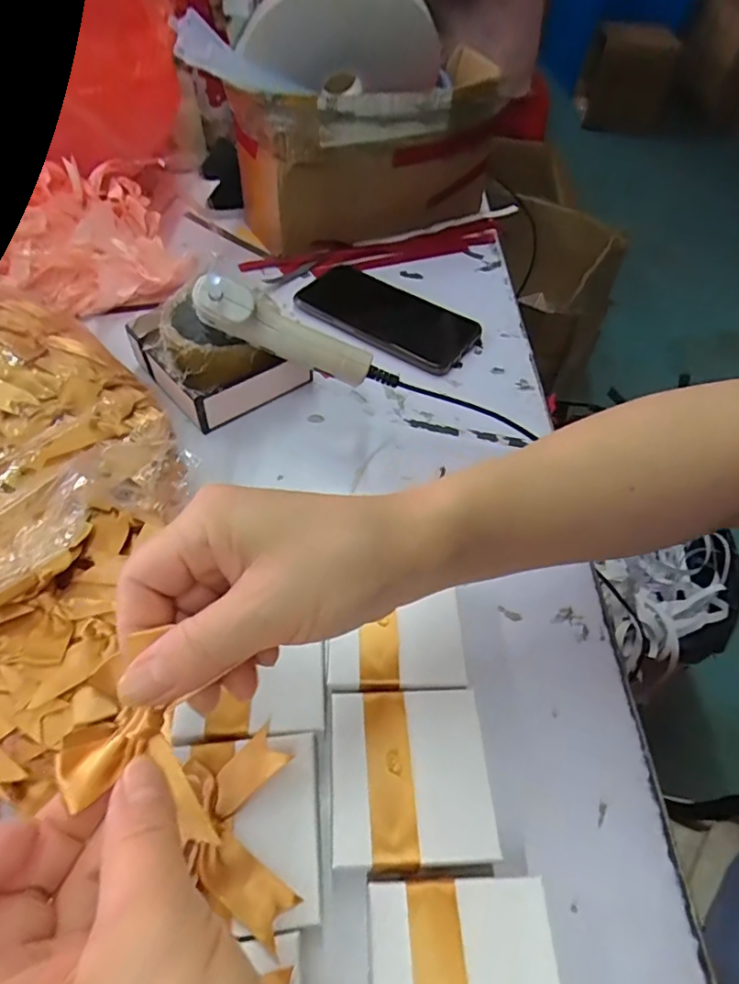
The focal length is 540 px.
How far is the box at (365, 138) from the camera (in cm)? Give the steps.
Edges: (235, 146), (506, 103)
Actual size across the line of sight ≈ 26.8 cm
Size in the image = √((506 − 235)² + (146 − 103)²) = 274 px
Distance from the camera = focal length × actual size / size in the image = 540 × 26.8 / 274 = 52.8 cm
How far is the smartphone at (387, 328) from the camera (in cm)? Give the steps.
Edges: (307, 284), (466, 354)
Actual size across the line of sight ≈ 15.4 cm
Size in the image = √((466 − 307)² + (354 − 284)²) = 174 px
Distance from the camera = focal length × actual size / size in the image = 540 × 15.4 / 174 = 47.8 cm
